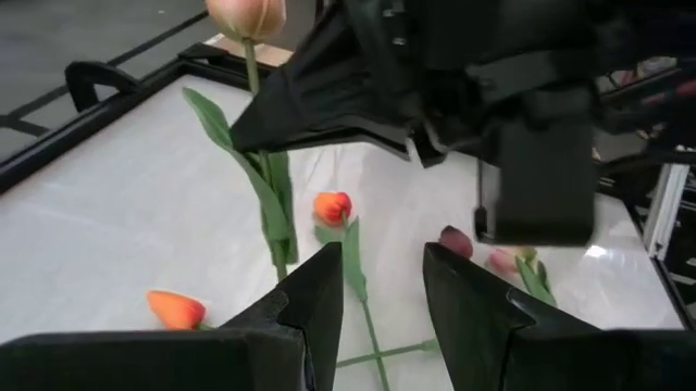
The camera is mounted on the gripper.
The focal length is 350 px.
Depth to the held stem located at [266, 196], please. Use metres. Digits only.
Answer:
0.155
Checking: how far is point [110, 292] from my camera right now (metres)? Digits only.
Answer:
0.298
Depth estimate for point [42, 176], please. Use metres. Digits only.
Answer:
0.372
